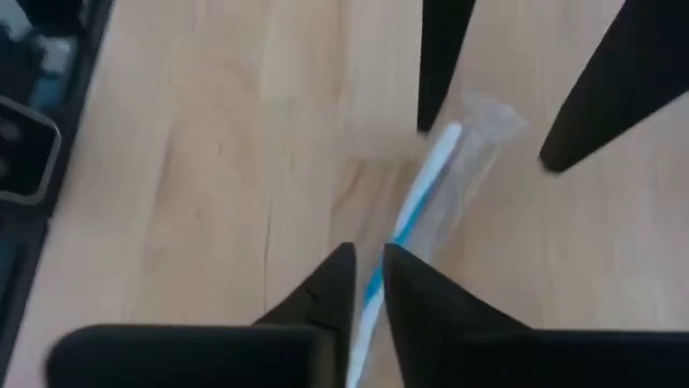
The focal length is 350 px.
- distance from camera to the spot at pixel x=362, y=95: 17.7 centimeters
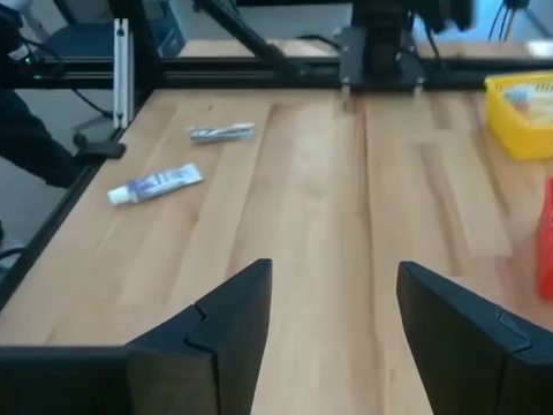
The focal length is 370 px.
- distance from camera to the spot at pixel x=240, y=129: 50.2 centimeters
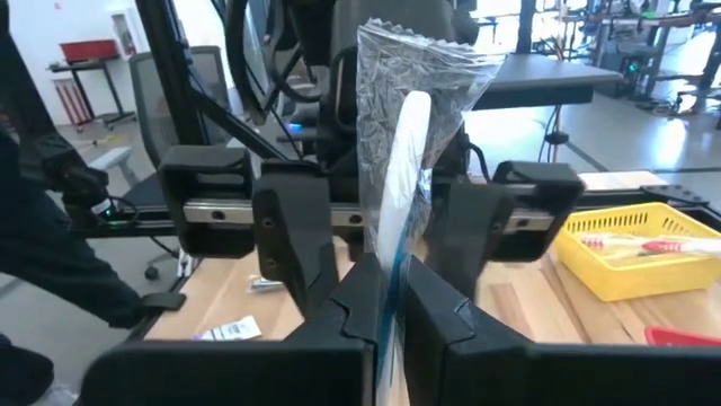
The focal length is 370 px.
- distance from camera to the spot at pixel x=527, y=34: 121.1 centimeters
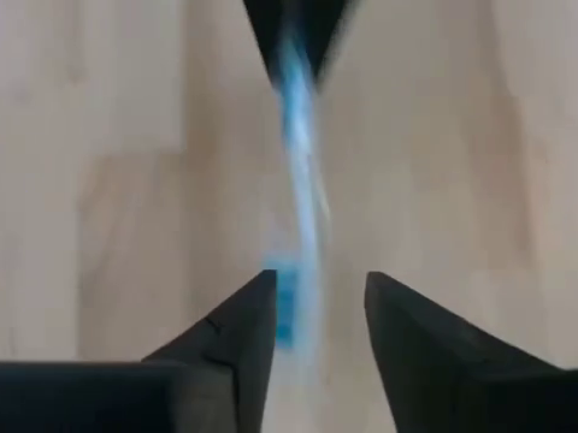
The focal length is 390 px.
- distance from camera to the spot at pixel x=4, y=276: 15.9 centimeters
